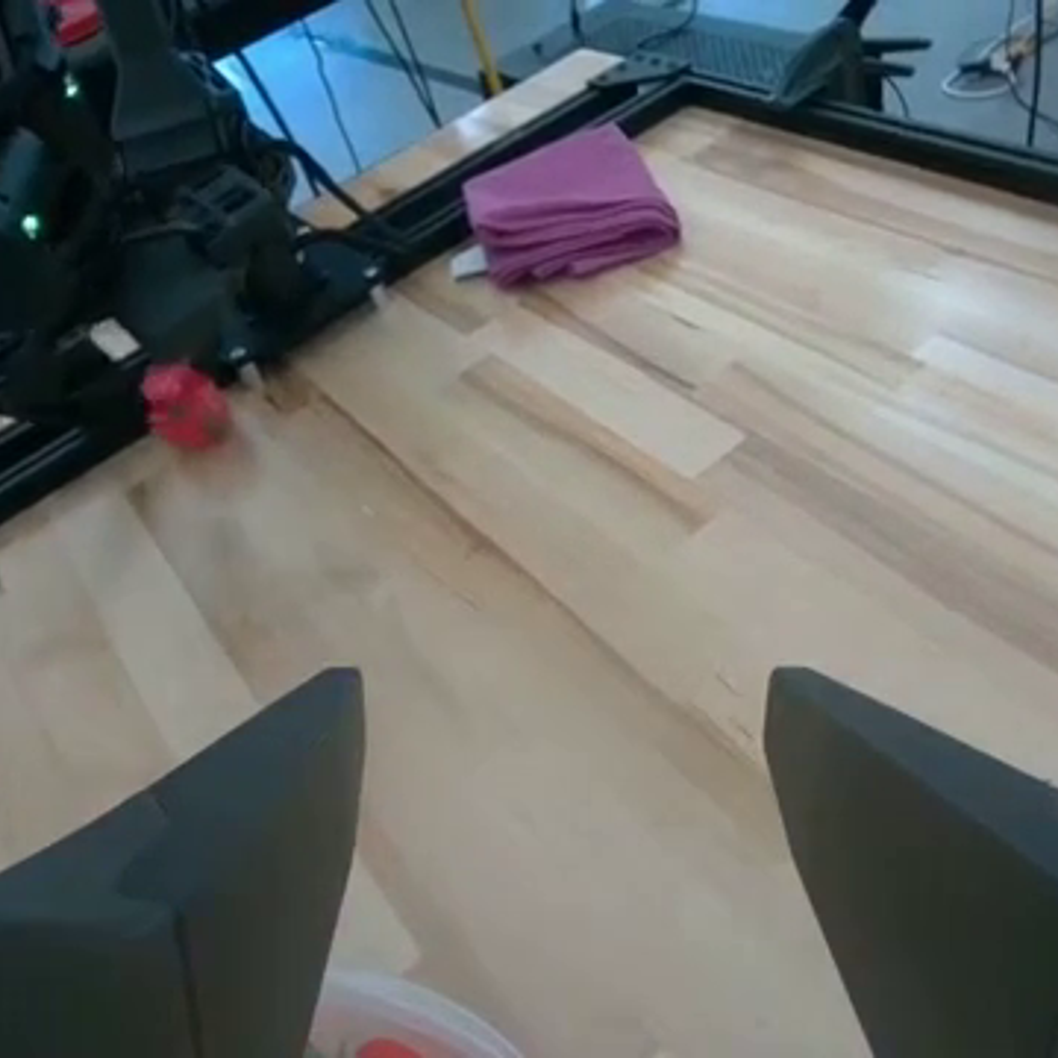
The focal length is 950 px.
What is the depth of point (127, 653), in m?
0.50
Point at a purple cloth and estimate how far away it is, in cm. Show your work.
Position in the image: (571, 210)
Opposite edges: (481, 243), (649, 180)
Apparent size = √((649 − 481)² + (243 − 180)²) = 179 px
True size ≈ 12.1 cm
Depth = focal length × true size ÷ apparent size = 950 × 12.1 ÷ 179 = 64.2 cm
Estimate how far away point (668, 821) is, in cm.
36.5
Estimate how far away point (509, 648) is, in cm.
44.0
